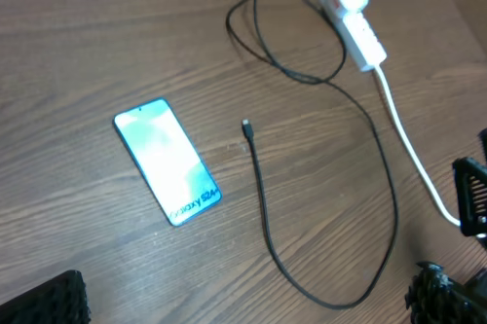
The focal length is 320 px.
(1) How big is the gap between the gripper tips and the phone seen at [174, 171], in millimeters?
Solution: 316
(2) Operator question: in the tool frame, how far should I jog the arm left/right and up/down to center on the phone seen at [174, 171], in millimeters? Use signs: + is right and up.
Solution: [-81, -99]
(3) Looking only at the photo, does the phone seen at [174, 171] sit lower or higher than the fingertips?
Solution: higher
